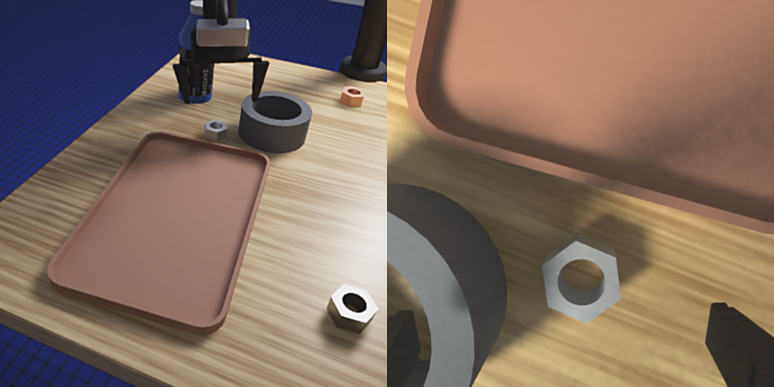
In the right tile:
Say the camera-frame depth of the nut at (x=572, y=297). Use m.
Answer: approx. 0.161 m
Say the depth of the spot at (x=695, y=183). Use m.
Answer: approx. 0.161 m
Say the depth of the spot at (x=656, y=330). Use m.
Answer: approx. 0.172 m
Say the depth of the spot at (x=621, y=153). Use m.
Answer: approx. 0.160 m
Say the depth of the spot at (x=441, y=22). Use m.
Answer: approx. 0.158 m
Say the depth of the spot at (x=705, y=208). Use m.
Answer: approx. 0.151 m
